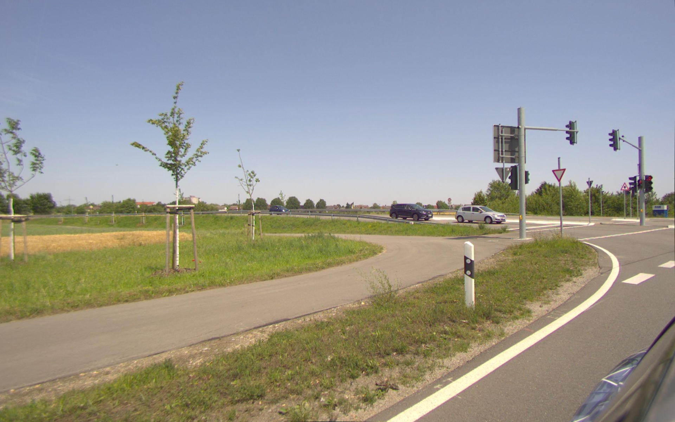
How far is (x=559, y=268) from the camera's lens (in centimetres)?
833

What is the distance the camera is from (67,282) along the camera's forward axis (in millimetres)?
8476

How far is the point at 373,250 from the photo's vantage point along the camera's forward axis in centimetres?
1381

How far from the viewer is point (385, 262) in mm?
10940

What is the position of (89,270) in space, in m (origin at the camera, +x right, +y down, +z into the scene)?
(-7.63, 1.91, 10.92)

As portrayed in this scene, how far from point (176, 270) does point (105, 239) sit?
12.6 metres

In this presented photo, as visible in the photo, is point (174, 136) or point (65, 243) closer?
point (174, 136)

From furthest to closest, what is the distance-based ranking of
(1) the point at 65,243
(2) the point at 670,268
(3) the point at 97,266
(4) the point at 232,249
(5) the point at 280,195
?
(5) the point at 280,195, (1) the point at 65,243, (4) the point at 232,249, (3) the point at 97,266, (2) the point at 670,268

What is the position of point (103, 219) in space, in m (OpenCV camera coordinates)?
(-52.27, 2.76, 79.43)

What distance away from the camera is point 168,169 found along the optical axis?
965cm

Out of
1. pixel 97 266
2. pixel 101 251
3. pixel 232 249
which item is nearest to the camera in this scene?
pixel 97 266

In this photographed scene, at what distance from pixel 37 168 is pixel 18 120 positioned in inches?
74.0

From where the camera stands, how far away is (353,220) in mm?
33457

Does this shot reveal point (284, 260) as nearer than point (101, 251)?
Yes

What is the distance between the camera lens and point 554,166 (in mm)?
14088

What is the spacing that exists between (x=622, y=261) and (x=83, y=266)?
632 inches

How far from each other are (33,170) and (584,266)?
60.8 ft

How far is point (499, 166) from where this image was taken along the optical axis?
55.0 ft

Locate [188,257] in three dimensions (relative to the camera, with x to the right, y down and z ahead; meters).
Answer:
(-5.53, 1.88, 13.40)

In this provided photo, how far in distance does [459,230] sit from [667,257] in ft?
40.2

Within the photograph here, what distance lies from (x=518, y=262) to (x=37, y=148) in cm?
1726

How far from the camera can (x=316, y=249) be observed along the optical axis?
13.5 m

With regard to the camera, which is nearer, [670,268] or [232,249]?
[670,268]
